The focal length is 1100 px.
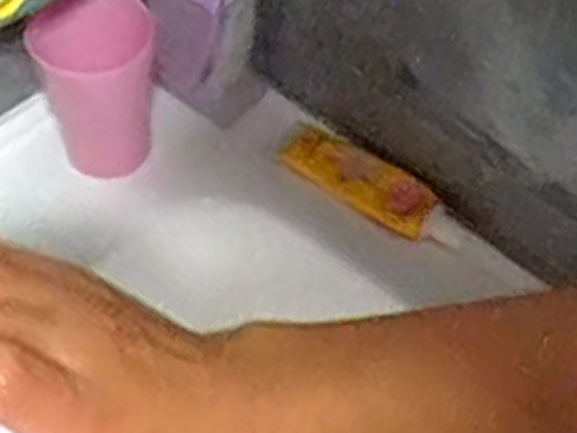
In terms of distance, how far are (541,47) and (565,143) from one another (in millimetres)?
59

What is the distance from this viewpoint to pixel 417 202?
2.166 ft

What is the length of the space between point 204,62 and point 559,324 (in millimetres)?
371

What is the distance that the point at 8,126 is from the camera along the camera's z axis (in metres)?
0.676

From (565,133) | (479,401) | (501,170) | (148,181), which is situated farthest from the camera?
(148,181)

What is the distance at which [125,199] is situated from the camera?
2.225 ft

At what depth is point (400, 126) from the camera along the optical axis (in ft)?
2.143

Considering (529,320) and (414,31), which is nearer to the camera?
(529,320)

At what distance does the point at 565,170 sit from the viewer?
57.5 cm

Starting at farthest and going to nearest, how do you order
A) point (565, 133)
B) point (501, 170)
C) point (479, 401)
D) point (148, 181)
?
point (148, 181) > point (501, 170) > point (565, 133) > point (479, 401)

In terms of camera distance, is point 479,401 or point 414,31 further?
point 414,31

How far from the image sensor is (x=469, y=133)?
61.4cm

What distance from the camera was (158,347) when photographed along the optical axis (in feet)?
1.150

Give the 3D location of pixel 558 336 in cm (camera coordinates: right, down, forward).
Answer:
(9.1, 4.1, 36.8)

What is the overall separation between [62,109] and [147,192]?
7.5cm

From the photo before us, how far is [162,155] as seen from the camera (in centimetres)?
67.9

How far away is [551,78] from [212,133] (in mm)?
231

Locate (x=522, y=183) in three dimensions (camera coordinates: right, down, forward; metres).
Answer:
(0.131, -0.019, 0.609)

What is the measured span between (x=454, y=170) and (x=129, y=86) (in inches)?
7.66

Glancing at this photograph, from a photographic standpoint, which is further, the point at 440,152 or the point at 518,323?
the point at 440,152

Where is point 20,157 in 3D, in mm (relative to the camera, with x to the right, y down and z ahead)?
(-161, -36, 676)

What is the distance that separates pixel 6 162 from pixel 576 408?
16.52 inches

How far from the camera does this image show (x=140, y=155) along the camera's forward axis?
0.672m
